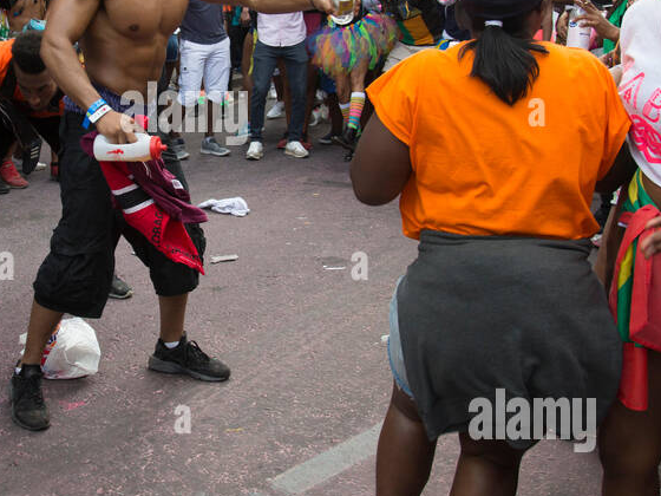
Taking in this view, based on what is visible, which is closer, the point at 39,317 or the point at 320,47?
the point at 39,317

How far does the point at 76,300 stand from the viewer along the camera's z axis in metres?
3.94

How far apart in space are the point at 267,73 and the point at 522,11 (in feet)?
24.4

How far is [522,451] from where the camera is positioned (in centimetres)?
253

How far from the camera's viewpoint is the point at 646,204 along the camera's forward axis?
107 inches

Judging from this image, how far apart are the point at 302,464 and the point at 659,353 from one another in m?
1.55

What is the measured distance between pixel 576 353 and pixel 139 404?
2.20 m

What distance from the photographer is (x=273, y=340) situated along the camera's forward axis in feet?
16.2

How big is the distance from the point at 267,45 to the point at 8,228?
3813 millimetres

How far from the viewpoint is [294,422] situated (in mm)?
4058

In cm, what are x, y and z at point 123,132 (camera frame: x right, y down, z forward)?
(-74, -41, 354)

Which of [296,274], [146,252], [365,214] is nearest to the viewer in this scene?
[146,252]

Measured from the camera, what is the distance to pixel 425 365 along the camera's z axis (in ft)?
8.15

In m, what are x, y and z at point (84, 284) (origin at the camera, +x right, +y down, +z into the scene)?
(-0.97, 0.14, 3.93)

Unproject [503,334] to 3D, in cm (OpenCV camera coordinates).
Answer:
(38, 19, 238)

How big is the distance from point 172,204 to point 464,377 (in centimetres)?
185

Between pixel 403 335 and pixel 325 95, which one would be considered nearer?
pixel 403 335

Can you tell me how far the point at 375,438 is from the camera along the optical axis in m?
3.98

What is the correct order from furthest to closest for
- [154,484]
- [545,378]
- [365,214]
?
1. [365,214]
2. [154,484]
3. [545,378]

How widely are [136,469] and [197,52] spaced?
6.51 meters

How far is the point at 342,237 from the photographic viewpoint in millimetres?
6922

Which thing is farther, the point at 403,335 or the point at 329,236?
the point at 329,236

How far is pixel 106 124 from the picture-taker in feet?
11.6
